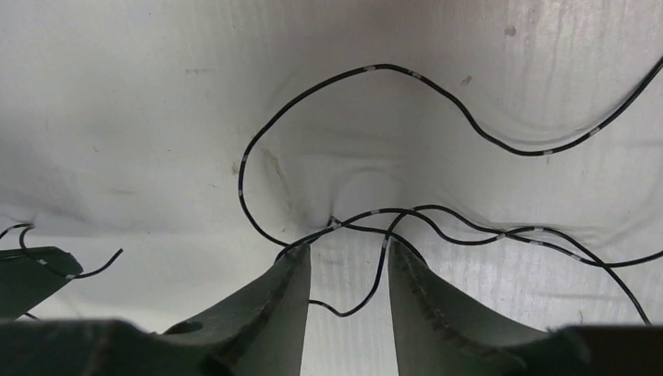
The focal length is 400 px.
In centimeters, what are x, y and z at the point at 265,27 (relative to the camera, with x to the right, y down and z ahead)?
(-2.0, -4.7, 11.9)

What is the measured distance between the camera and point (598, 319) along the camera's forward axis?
14.2 cm

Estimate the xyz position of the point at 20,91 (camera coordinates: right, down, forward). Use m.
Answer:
(-0.115, -0.036, 0.152)

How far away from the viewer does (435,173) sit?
129 millimetres

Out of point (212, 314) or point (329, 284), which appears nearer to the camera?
point (212, 314)

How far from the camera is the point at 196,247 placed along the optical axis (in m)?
0.172

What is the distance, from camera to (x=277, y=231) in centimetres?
15.7

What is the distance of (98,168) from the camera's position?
0.531 ft

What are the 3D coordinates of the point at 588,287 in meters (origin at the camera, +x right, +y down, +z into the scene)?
(0.092, 0.036, 0.136)

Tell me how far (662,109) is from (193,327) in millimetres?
129

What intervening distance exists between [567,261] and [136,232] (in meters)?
0.172

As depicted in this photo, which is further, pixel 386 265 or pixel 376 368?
pixel 376 368

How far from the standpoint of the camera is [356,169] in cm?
13.5

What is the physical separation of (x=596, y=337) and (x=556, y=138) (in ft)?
0.327

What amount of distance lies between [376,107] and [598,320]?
0.116 metres

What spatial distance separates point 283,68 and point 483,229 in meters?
0.085

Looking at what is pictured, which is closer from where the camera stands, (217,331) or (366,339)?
(217,331)

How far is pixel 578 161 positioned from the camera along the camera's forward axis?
11.6 cm

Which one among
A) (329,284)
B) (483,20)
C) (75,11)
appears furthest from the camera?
(329,284)

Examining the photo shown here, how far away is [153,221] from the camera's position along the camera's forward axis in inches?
6.69

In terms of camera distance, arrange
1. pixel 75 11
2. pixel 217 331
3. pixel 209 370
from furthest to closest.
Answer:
pixel 75 11 → pixel 217 331 → pixel 209 370

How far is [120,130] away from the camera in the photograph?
0.150 m

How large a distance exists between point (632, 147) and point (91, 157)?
0.619ft
